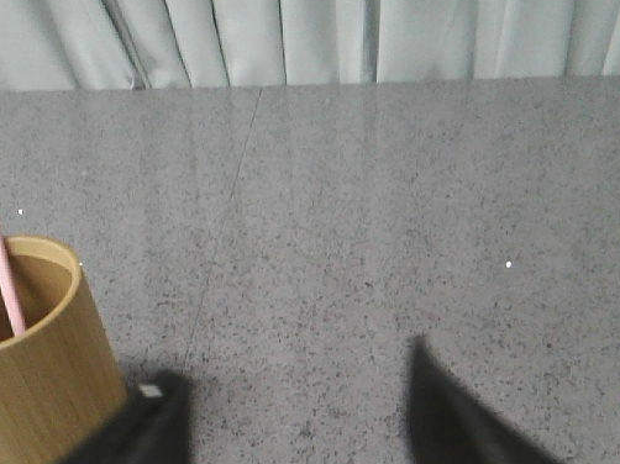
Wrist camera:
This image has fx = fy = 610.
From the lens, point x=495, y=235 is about 498 mm away.
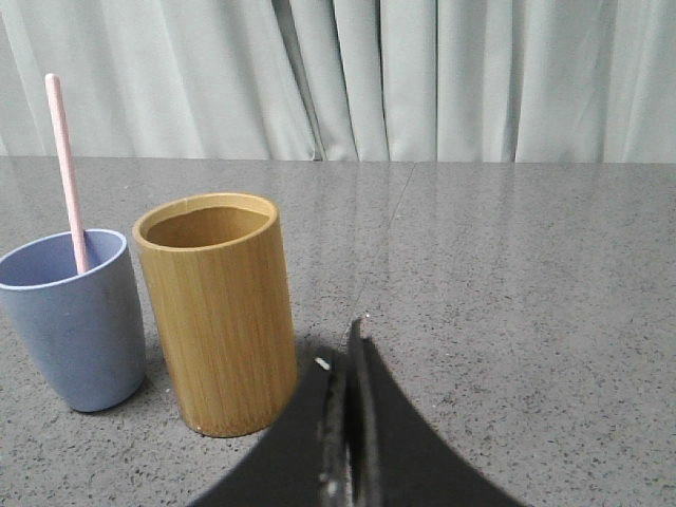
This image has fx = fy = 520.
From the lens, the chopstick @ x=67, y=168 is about 350 mm away.
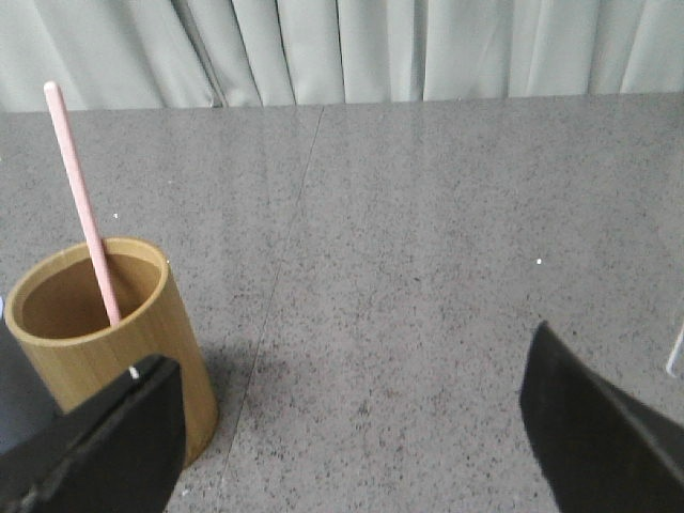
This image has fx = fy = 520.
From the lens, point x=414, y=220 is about 520 mm away.
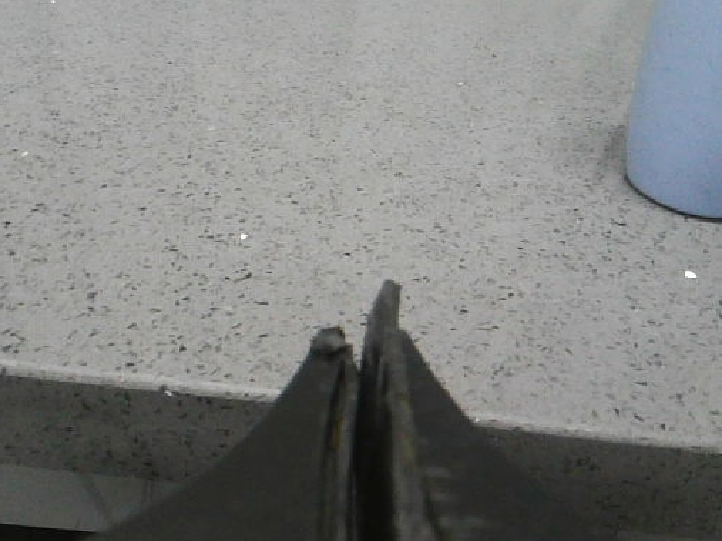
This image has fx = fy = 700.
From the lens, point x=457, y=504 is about 66 mm away.
